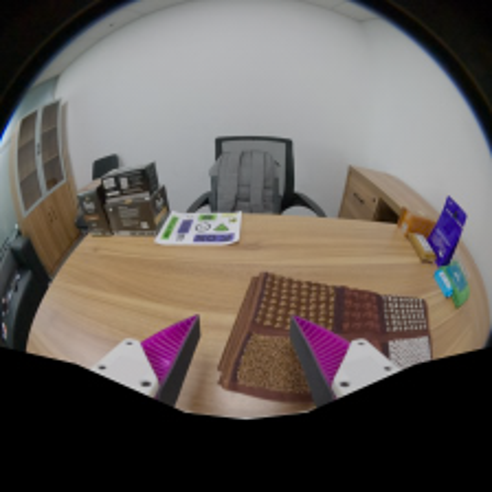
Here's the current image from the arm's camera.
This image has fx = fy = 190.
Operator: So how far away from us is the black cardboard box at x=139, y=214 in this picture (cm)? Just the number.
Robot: 38.9
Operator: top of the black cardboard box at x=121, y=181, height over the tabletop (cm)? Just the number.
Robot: 16.5
